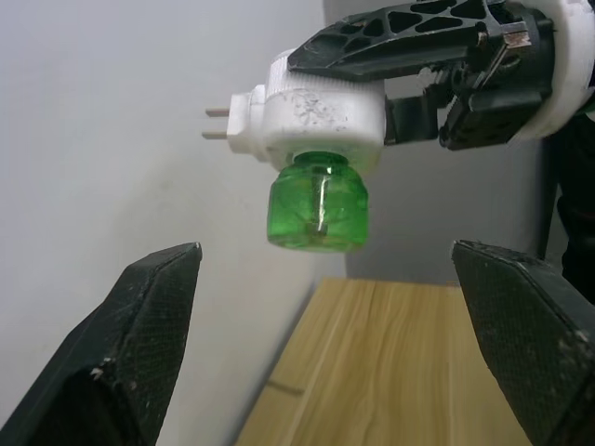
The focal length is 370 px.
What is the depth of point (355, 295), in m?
0.571
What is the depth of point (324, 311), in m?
0.544
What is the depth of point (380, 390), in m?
0.384
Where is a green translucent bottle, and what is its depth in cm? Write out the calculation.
Position in the image: (319, 195)
Endpoints: (317, 152), (317, 251)
Size in pixels = 251 - 152 = 99 px
True size ≈ 3.5 cm
Depth = focal length * true size / size in pixels = 370 * 3.5 / 99 = 13.1 cm
